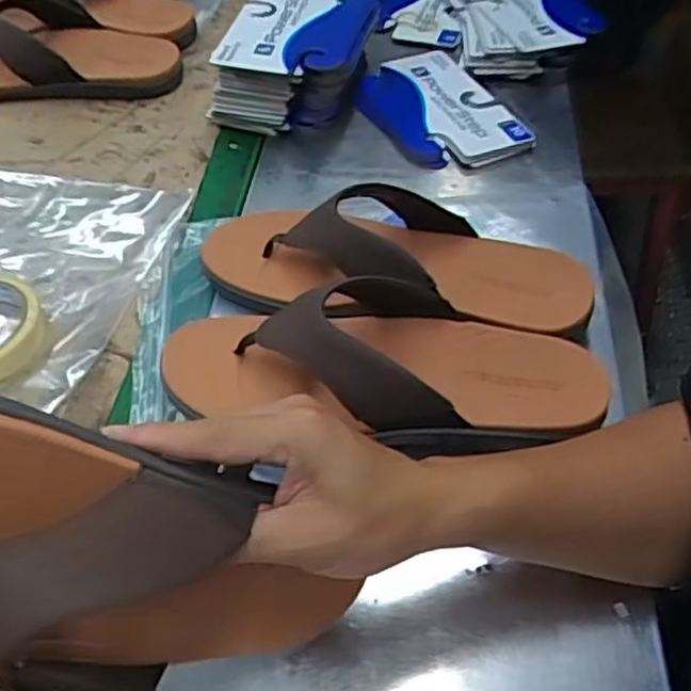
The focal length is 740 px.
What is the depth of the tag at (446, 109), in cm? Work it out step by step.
Opposite edges: (383, 62), (496, 161)
Real size ≈ 14.8 cm
Size in the image = √((496 - 383)² + (161 - 62)²) = 150 px
Depth = focal length · real size / size in the image = 740 · 14.8 / 150 = 73.0 cm
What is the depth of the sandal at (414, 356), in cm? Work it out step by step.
Opposite edges: (168, 336), (606, 415)
Real size ≈ 28.7 cm
Size in the image = √((606 - 168)² + (415 - 336)²) = 445 px
Depth = focal length · real size / size in the image = 740 · 28.7 / 445 = 47.7 cm
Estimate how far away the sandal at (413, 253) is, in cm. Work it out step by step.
Opposite edges: (205, 243), (592, 275)
Real size ≈ 28.4 cm
Size in the image = √((592 - 205)² + (275 - 243)²) = 388 px
Depth = focal length · real size / size in the image = 740 · 28.4 / 388 = 54.2 cm
